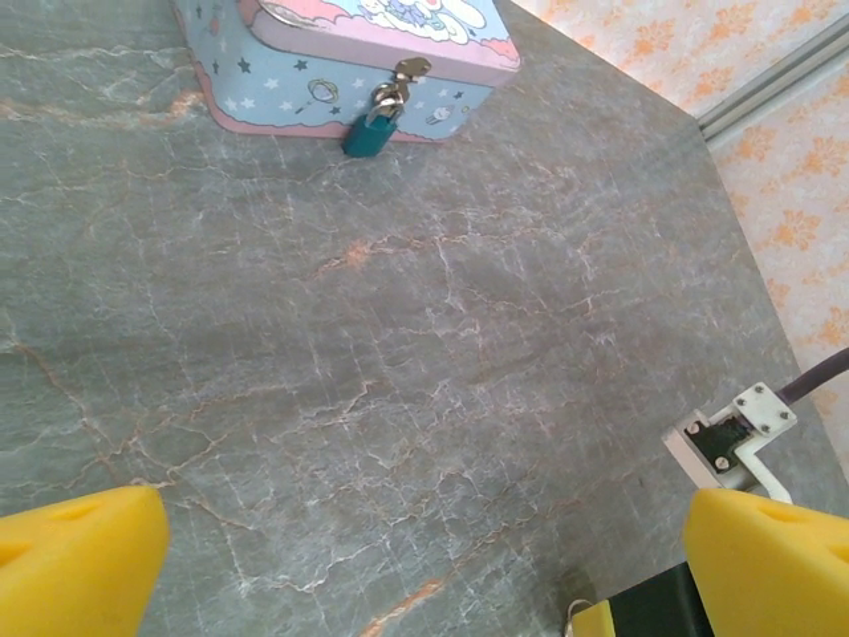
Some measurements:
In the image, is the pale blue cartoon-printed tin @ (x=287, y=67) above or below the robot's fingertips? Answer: above
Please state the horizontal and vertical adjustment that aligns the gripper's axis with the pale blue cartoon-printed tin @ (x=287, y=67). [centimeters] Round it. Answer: left 6 cm; up 7 cm
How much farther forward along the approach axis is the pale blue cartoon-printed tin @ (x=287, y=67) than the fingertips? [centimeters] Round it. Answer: 19 cm
